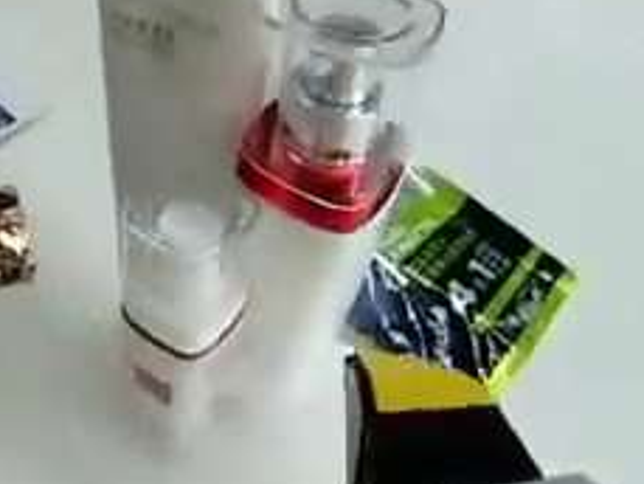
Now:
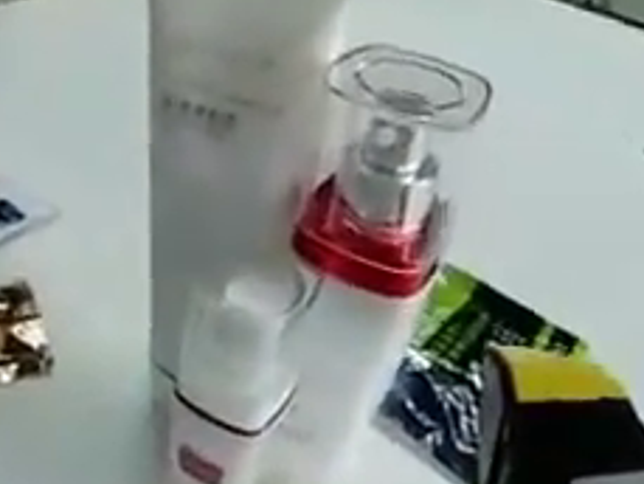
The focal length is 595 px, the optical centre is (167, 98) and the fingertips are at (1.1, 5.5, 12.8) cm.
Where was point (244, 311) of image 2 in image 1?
[175, 241]
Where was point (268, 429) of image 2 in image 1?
[210, 353]
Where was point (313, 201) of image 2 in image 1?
[257, 126]
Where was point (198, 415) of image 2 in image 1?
[143, 336]
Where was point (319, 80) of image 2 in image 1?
[256, 1]
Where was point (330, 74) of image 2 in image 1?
out of view
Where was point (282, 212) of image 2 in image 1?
[225, 136]
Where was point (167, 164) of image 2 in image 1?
[117, 79]
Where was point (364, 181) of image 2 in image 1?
[304, 111]
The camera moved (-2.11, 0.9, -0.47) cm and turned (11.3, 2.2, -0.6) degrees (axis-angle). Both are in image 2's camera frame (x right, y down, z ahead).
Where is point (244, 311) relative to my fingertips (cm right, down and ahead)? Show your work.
Same point in image 1: (175, 241)
Lens distortion: small
With the camera's turn undone = (175, 241) rotated by (-11.3, -2.2, 0.6) degrees = (150, 373)
Parallax in x = 150 - 244 = -94 px
Pixels from centre = 150 - 167 = -17 px
Depth = (focal length * move right - pixels from centre * move ahead) / parallax = (595 * (-2.11) - (-17) * (-0.47)) / (-94) = (-1255.45 - 7.99) / (-94) = -1263.44 / (-94) = 13.4 cm
Right of the camera: about 1.8 cm
Down from the camera: about 5.1 cm
Offset = (right, down, depth) - fingertips = (1.8, 5.1, 13.4) - (1.1, 5.5, 12.8) = (0.7, -0.4, 0.6) cm
Between the fingers? maybe
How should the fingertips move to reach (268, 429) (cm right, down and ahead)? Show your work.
Same point in image 1: (210, 353)
Lens distortion: too large to triangulate
Depth: about 13.6 cm
Right of the camera: about 2.6 cm
Down from the camera: about 8.6 cm
Offset = (right, down, depth) - fingertips = (2.6, 8.6, 13.6) - (1.1, 5.5, 12.8) = (1.5, 3.1, 0.8) cm
Between the fingers? no
